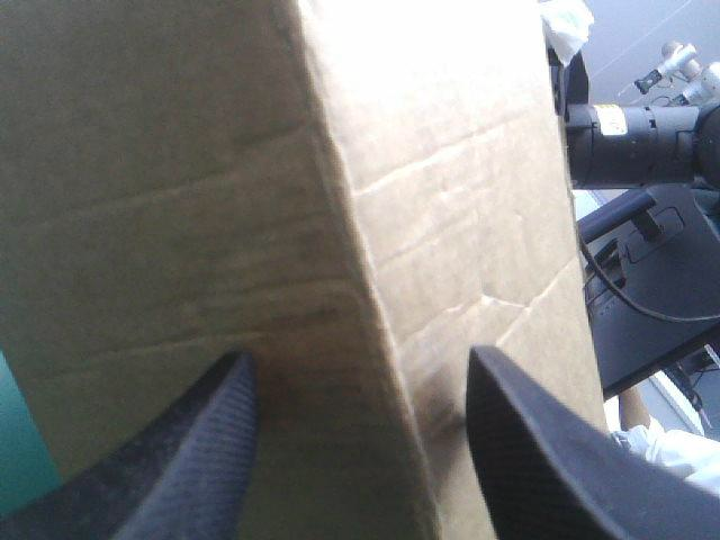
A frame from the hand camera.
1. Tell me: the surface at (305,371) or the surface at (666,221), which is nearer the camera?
The closer one is the surface at (305,371).
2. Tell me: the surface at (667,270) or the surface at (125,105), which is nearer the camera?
The closer one is the surface at (125,105).
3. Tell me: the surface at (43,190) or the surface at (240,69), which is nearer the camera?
The closer one is the surface at (240,69).
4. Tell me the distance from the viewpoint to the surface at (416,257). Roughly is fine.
It's 12 centimeters away.
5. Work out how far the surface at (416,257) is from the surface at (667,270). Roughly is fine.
Straight line: 83 centimeters.
